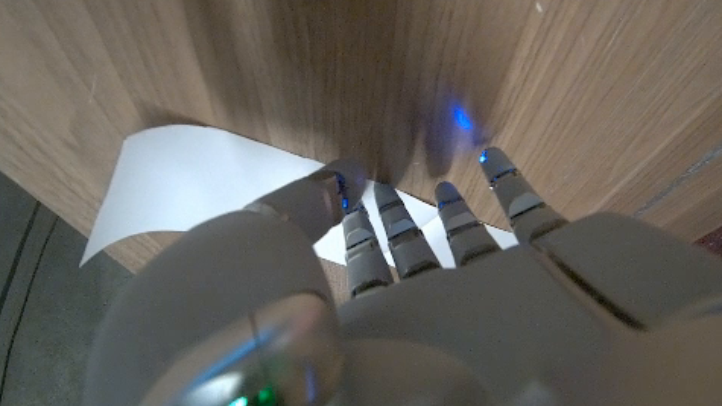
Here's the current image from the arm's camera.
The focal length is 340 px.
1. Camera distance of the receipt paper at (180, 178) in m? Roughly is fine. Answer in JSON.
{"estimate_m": 0.14}
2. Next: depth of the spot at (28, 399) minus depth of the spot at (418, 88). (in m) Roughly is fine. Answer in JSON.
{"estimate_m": 0.43}
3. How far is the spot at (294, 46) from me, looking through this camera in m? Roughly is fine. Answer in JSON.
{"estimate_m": 0.12}
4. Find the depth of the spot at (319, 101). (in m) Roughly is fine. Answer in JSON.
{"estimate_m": 0.14}
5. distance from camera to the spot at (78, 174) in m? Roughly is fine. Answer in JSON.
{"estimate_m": 0.14}
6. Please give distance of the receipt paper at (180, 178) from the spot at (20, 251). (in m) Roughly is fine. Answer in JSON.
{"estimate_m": 0.72}
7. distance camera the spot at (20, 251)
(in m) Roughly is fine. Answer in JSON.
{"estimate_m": 0.61}
